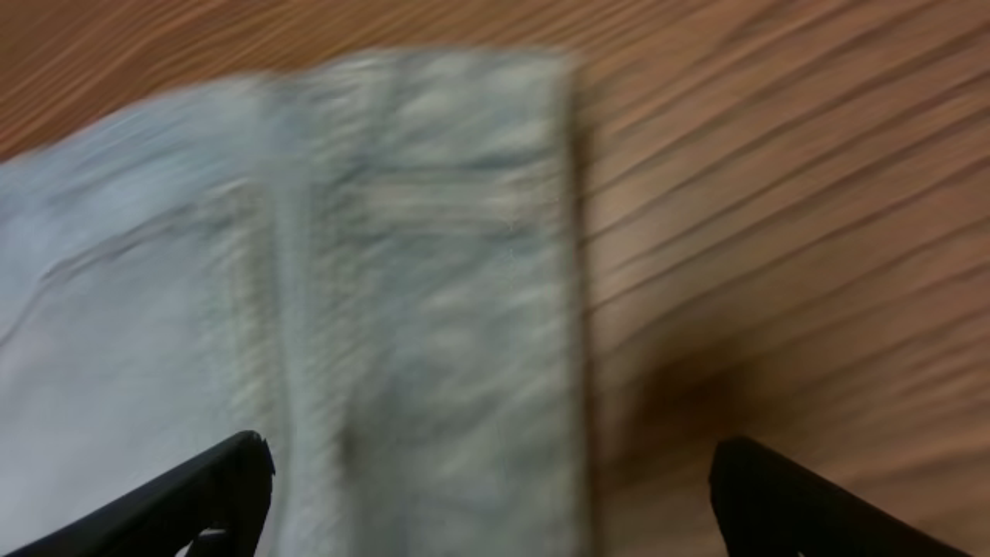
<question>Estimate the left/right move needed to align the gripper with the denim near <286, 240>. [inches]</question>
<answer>left 2.8 inches</answer>
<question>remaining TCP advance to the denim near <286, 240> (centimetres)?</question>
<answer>9.1 centimetres</answer>
